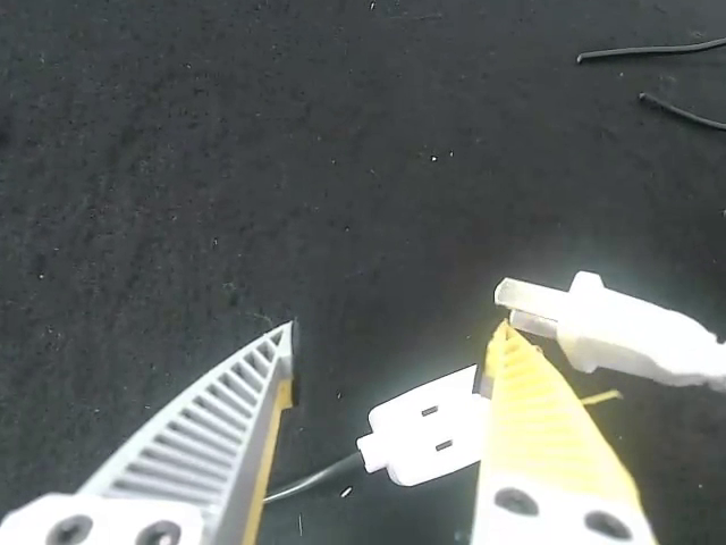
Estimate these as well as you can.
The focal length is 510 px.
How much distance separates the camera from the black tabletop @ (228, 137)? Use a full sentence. The black tabletop @ (228, 137) lies at roughly 8.6 inches from the camera.
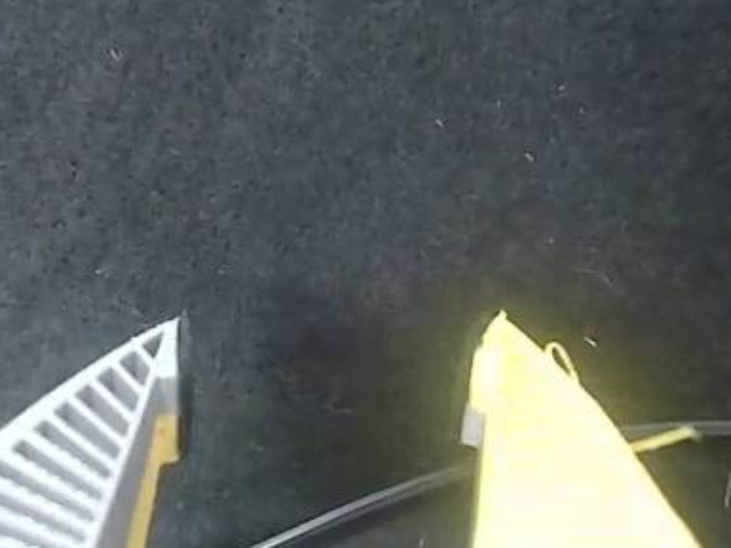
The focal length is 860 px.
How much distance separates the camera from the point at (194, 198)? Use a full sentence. The point at (194, 198) lies at roughly 5.6 inches from the camera.
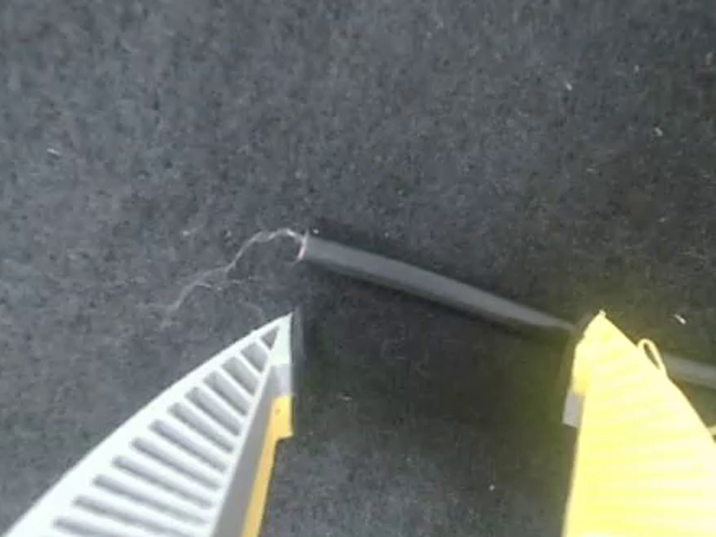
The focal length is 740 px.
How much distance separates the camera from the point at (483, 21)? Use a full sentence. The point at (483, 21) lies at roughly 4.2 inches from the camera.
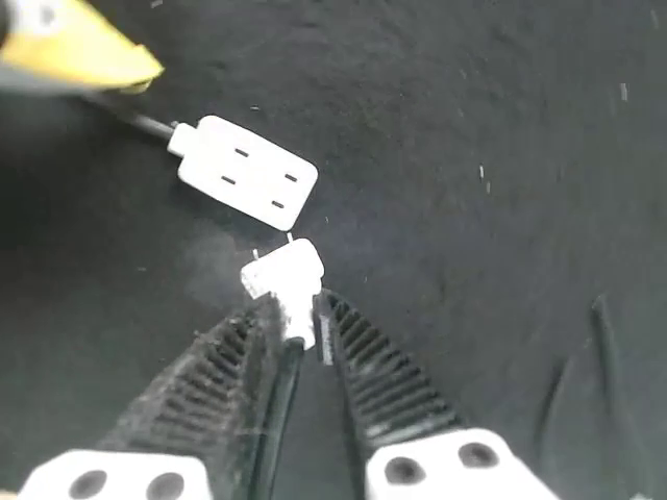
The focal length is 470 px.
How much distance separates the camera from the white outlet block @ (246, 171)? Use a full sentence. The white outlet block @ (246, 171) lies at roughly 7.5 inches from the camera.
